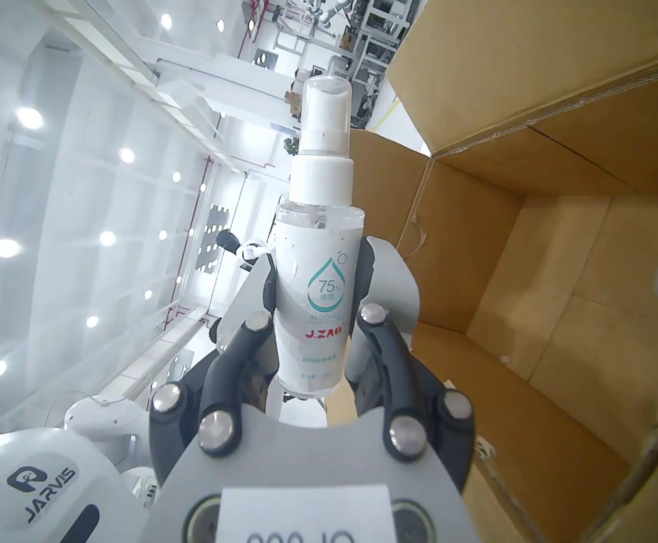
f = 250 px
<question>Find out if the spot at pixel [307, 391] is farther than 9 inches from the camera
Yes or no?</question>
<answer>no</answer>
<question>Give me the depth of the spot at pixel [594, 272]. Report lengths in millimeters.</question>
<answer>Estimated at 250 millimeters.</answer>
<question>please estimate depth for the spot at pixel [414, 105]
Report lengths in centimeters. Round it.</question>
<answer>Looks like 28 centimeters.</answer>
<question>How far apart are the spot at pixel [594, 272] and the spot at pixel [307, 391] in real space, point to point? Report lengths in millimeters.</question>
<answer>Best guess: 311 millimeters.</answer>
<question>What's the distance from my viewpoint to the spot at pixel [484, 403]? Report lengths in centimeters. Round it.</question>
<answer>About 24 centimeters.</answer>
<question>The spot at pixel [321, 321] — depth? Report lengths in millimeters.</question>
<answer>I'd estimate 118 millimeters.</answer>
